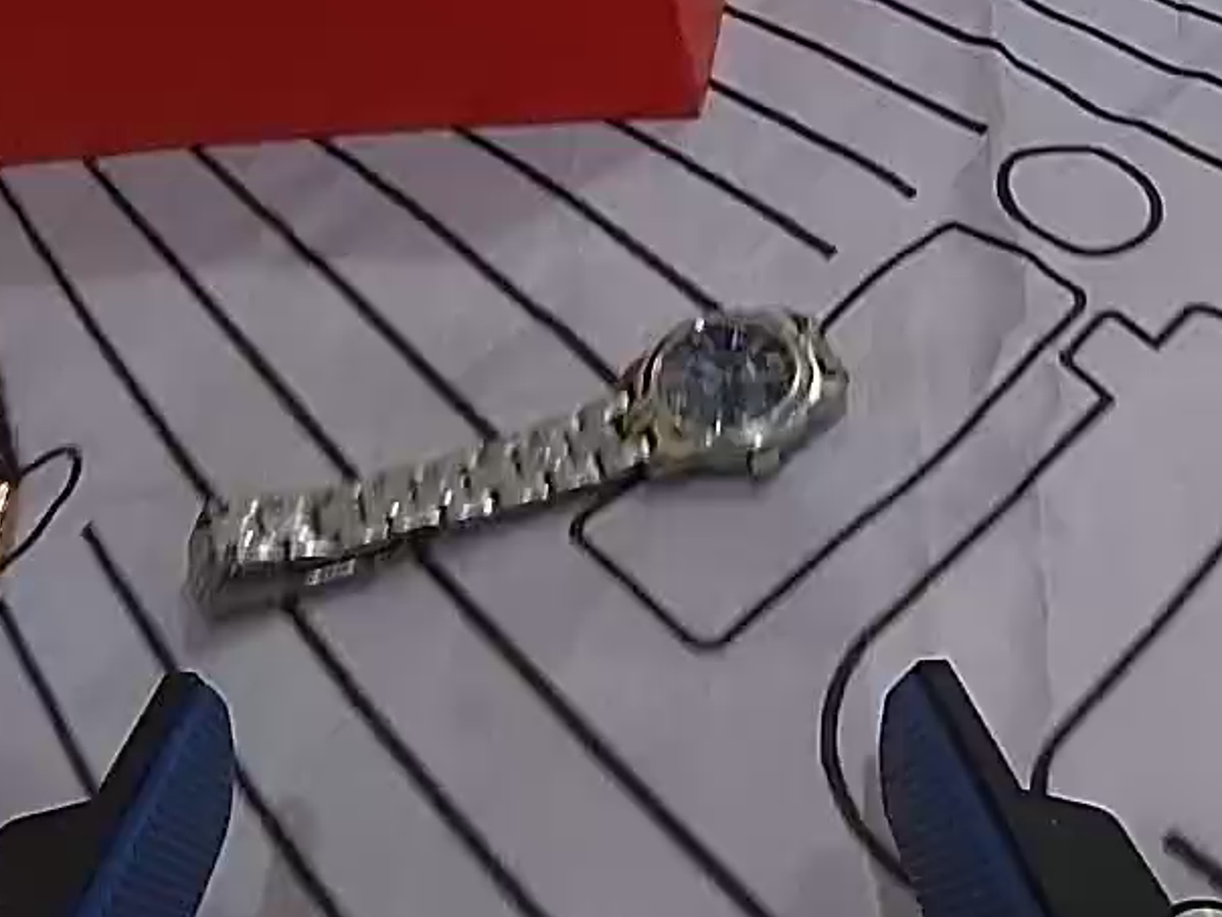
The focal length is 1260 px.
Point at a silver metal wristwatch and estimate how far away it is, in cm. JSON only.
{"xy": [537, 446], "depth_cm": 17.2}
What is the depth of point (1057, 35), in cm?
20.7
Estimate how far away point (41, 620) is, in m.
0.176
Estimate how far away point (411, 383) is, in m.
0.188
